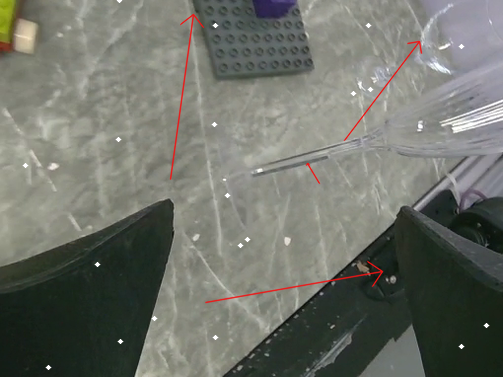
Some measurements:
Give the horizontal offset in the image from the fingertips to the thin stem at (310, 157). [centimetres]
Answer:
Right by 1.7 centimetres
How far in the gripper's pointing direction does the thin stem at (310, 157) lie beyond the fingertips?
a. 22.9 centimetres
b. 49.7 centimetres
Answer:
a.
